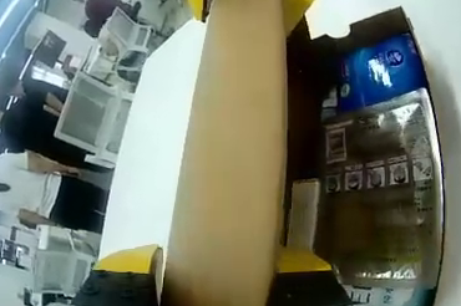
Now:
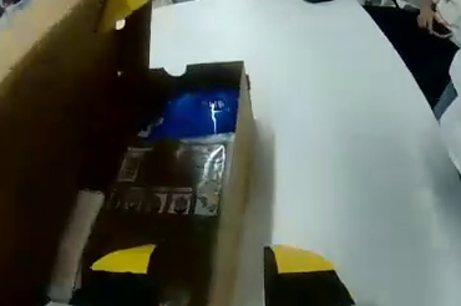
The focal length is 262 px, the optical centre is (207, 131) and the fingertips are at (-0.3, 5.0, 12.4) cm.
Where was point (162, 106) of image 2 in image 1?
[341, 71]
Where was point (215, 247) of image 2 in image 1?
[436, 209]
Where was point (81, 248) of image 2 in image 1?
[312, 241]
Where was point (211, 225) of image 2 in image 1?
[430, 188]
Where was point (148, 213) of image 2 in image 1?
[371, 189]
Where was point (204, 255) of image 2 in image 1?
[430, 219]
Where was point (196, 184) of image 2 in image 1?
[408, 150]
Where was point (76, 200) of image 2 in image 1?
[292, 196]
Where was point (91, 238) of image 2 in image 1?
[318, 228]
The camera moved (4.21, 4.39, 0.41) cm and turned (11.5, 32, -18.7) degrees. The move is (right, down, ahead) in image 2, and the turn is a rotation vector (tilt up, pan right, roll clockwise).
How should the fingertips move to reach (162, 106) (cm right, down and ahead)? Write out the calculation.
Same point in image 1: (341, 71)
Lens distortion: large, but it has little effect on this depth
With the camera's turn undone = (341, 71) rotated by (-11.5, -32, 18.7) degrees = (188, 146)
Parallax in y = 146 - 106 = 40 px
Pixels from centre = 146 - 131 = 15 px
Depth = (focal length · move down - pixels from centre · move ahead) / parallax = (262 · 4.39 - 15 · 0.41) / 40 = (1150.18 - 6.15) / 40 = 1144.03 / 40 = 28.6 cm
Right of the camera = (x - centre x) · depth / focal length = (162 - 207) · 28.6 / 262 = -4.9 cm
Down from the camera = (y - centre y) · depth / focal length = (106 - 131) · 28.6 / 262 = -2.7 cm
Offset = (right, down, depth) - fingertips = (-4.9, -2.7, 28.6) - (-0.3, 5.0, 12.4) = (-4.6, -7.7, 16.2) cm
Would the fingertips close on that exact spot? no
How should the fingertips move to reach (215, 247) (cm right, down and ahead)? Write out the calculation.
Same point in image 1: (436, 209)
Lens distortion: too large to triangulate
Depth by eye ≈ 16.3 cm
Right of the camera ≈ 0.5 cm
Down from the camera ≈ 7.8 cm
Offset = (right, down, depth) - fingertips = (0.5, 7.8, 16.3) - (-0.3, 5.0, 12.4) = (0.8, 2.8, 3.9) cm
Would the fingertips close on that exact spot? no
